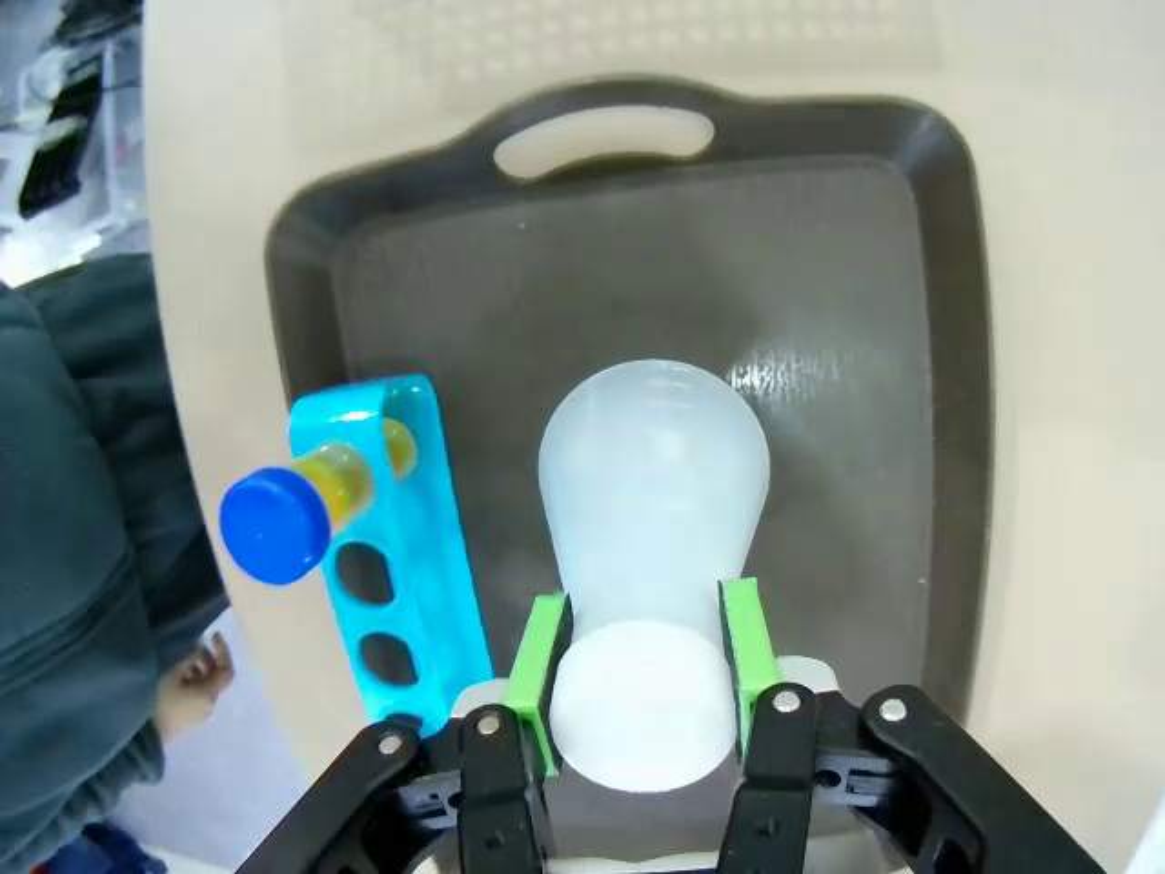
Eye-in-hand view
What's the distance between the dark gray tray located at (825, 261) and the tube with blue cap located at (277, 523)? 22.0 cm
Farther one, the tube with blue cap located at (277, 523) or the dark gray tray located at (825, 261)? the dark gray tray
